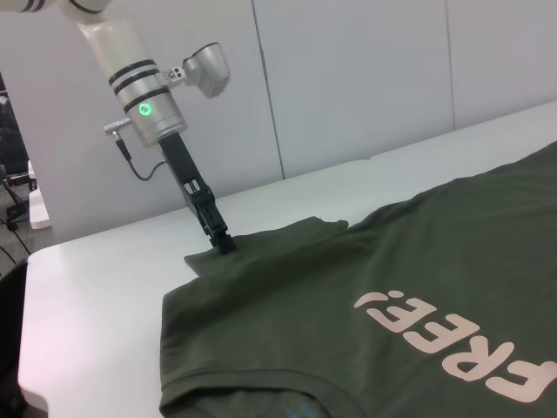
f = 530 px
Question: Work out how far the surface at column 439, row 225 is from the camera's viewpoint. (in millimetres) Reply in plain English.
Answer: The surface at column 439, row 225 has a depth from the camera of 605 mm.

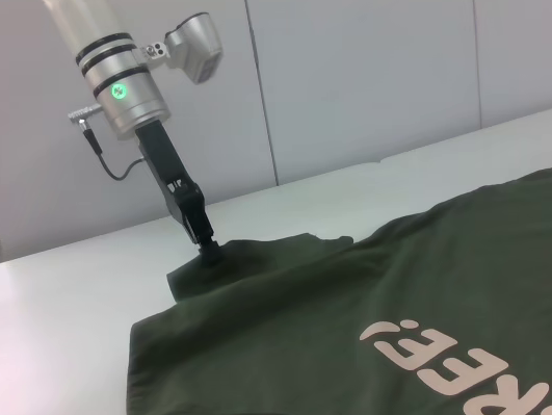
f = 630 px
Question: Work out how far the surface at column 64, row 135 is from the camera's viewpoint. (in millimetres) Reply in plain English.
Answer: The surface at column 64, row 135 has a depth from the camera of 846 mm.

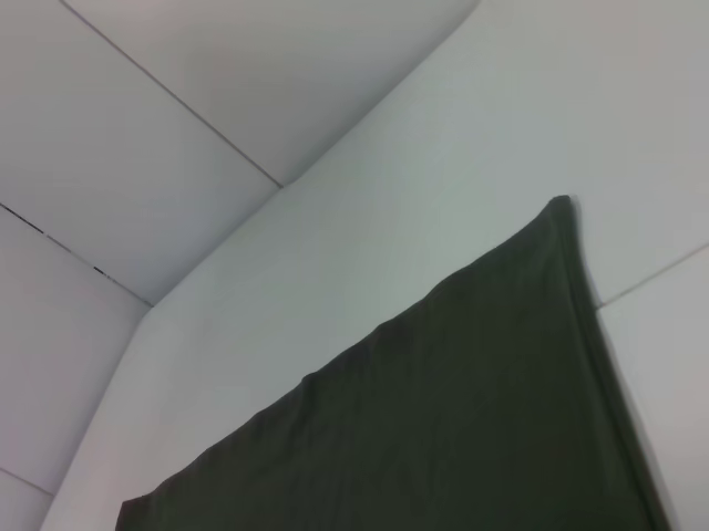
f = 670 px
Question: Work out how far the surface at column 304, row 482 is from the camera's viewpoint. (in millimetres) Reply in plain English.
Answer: The surface at column 304, row 482 has a depth from the camera of 463 mm.

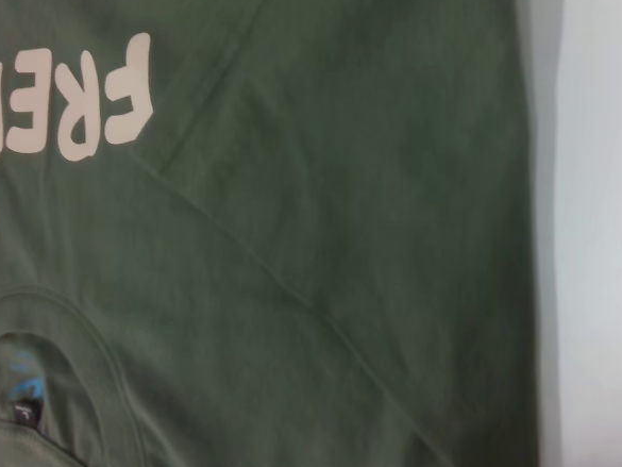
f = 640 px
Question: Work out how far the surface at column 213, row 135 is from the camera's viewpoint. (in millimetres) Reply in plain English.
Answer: The surface at column 213, row 135 has a depth from the camera of 264 mm.

